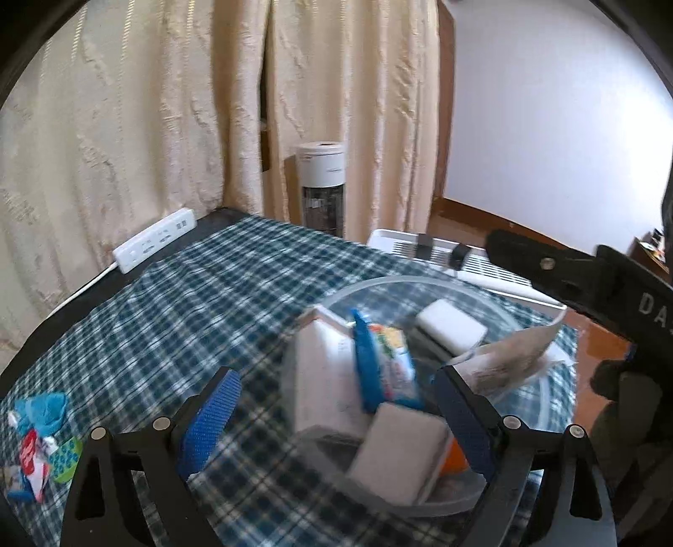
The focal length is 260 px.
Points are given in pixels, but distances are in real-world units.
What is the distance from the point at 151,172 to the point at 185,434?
0.50 metres

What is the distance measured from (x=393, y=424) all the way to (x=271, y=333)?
16.0 centimetres

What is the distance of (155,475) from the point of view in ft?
0.13

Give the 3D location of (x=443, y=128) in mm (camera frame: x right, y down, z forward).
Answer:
(890, -1429, 1749)

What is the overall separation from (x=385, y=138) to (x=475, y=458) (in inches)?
39.40

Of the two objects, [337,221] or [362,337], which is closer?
[362,337]

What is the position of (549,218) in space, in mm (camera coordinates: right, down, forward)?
(2023, -748, 1799)

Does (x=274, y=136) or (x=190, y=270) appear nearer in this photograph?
(x=190, y=270)

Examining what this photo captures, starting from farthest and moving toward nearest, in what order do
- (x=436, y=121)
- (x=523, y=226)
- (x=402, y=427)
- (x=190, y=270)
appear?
(x=523, y=226) > (x=436, y=121) > (x=190, y=270) > (x=402, y=427)

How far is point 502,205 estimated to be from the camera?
6.710 ft

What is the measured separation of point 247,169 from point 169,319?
351 mm

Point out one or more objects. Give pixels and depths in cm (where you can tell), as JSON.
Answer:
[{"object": "clear plastic bowl", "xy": [542, 395]}, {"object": "white box", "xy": [319, 378], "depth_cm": 15.7}, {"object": "white power strip", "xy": [156, 243], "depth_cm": 39.7}, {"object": "crinkled white packet", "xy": [513, 357], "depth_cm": 15.8}, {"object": "blue snack packet", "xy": [383, 366], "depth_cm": 17.8}]

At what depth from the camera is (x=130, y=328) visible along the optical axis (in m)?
0.25

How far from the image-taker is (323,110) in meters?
0.55

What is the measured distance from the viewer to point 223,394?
0.294 feet

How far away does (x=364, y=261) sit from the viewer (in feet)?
1.15

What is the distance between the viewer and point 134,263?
1.193 feet

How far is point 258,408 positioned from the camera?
192 mm
